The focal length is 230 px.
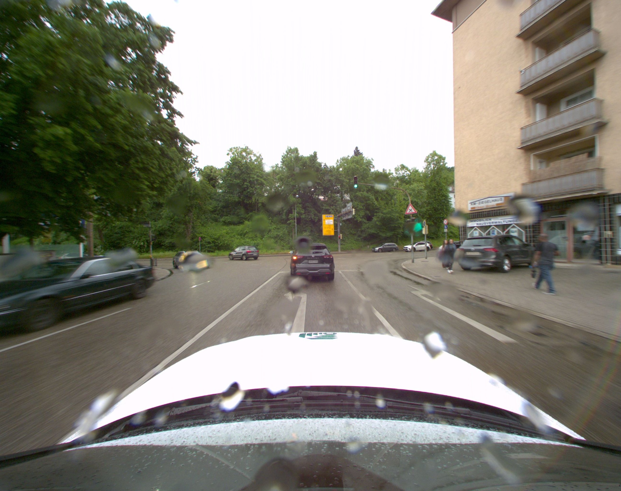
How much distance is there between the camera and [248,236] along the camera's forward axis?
4414 cm

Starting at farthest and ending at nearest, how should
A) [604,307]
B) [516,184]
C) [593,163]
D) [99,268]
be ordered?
[516,184], [593,163], [99,268], [604,307]

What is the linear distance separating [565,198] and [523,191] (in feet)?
5.75

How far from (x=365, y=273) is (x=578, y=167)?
10288mm

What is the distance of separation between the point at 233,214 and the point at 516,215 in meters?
49.8

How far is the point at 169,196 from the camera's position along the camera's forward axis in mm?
11471

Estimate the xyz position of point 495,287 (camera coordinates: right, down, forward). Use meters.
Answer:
(5.75, 1.36, 7.41)

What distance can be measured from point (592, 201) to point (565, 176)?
1466 millimetres

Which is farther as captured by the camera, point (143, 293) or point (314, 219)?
point (314, 219)

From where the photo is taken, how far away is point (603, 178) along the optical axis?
9766 millimetres

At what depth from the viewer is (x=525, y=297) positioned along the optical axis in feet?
20.2

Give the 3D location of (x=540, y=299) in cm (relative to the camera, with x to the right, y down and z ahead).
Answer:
(569, 138, 587)

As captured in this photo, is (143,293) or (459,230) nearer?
(143,293)

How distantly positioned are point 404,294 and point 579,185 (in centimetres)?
1009

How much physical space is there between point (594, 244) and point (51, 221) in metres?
25.8

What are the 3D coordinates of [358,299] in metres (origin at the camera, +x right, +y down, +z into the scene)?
(1.19, 1.49, 6.35)

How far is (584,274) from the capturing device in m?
8.70

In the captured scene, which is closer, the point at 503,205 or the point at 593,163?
the point at 593,163

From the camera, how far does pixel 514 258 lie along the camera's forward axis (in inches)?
398

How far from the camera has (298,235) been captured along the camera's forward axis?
150 ft

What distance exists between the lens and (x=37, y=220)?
31.0 ft

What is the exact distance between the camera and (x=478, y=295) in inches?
264

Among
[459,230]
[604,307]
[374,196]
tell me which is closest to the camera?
[604,307]
